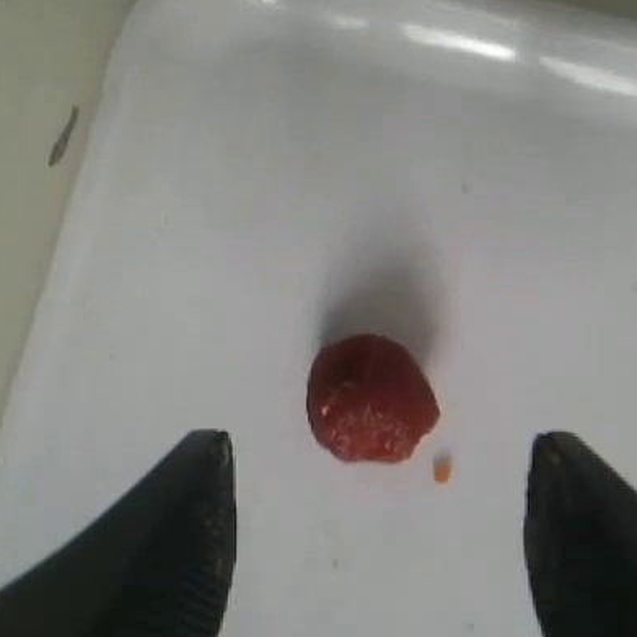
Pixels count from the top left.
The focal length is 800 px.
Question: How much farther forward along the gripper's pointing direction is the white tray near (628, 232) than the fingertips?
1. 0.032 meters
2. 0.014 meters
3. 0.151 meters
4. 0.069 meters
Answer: 4. 0.069 meters

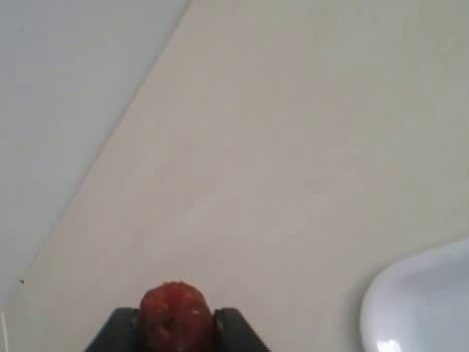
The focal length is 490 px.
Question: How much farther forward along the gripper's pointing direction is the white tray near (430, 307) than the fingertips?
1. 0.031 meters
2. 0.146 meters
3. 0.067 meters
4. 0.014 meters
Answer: 3. 0.067 meters

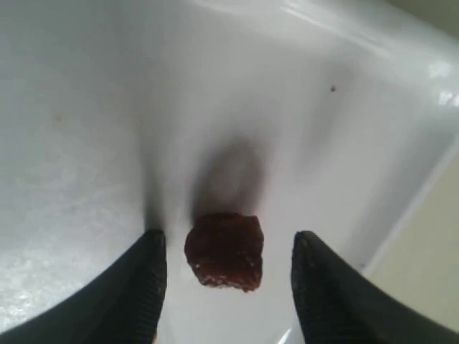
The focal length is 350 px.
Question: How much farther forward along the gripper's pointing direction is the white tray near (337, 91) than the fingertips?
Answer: 0.013 meters

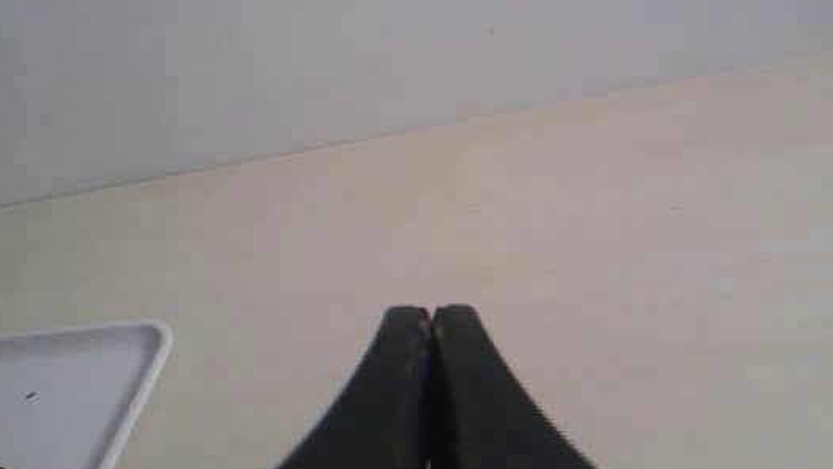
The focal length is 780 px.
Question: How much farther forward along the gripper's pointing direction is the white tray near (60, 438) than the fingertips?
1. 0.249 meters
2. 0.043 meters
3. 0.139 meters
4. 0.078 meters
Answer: 1. 0.249 meters

